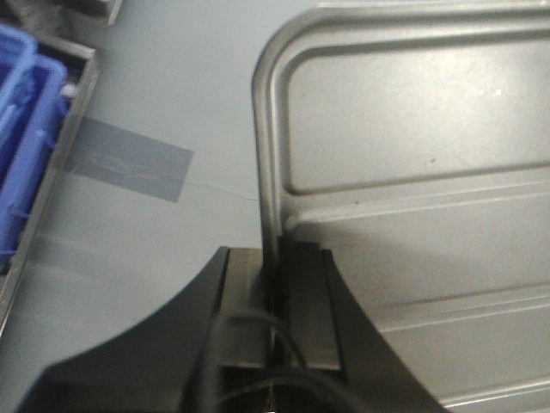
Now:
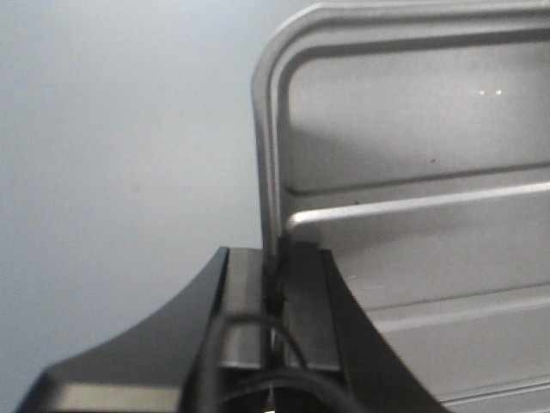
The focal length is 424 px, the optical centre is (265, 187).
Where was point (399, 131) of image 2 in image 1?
[396, 131]
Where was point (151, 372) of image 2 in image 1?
on the gripper
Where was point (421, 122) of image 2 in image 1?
[418, 123]
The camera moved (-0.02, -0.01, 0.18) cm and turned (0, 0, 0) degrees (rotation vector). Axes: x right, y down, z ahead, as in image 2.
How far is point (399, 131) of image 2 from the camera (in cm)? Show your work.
Same point in image 1: (396, 131)
Lens distortion: small
Corrected for the turn = (396, 131) rotated by (0, 0, 0) degrees = (396, 131)
Disparity in x = 396 - 399 = -3 px, too small to triangulate
Depth: about 11.8 cm
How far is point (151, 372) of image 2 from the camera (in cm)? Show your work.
Same point in image 1: it moves with the camera, so can't triangulate
Depth: about 6.0 cm
